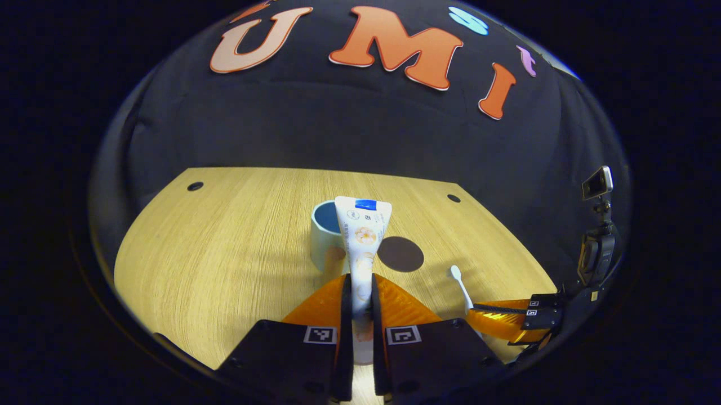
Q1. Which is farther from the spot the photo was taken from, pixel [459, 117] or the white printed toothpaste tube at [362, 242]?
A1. It would be pixel [459, 117].

